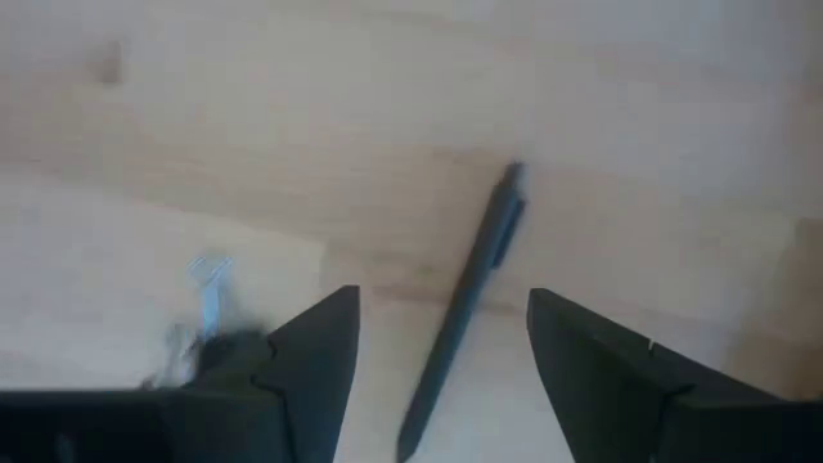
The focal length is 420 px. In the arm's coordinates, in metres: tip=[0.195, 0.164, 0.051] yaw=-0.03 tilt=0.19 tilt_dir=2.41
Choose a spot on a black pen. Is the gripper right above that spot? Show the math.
Black pen: at (466, 302)
Where the gripper would land: (459, 239)
Error right in the picture ≈ 0.004 m
Error up in the picture ≈ -0.027 m
Picture right, in the arm's axes = (cos(yaw), sin(yaw)) = (cos(-0.03), sin(-0.03)) = (1.000, -0.030)
Picture up, in the arm's axes = (-sin(yaw), cos(yaw)) = (0.030, 1.000)
Move = error right * picture right + error up * picture up = 0.004 * (1.000, -0.030) + (-0.027) * (0.030, 1.000) = (0.003, -0.027) m
Goal = tip + move = (0.195, 0.164) + (0.003, -0.027) = (0.198, 0.137) m
Length of the move = sqrt(0.003^2 + (-0.027)^2) = 0.027 m
Lined up (within 0.02 m)? 0.027 >= 0.02, so no
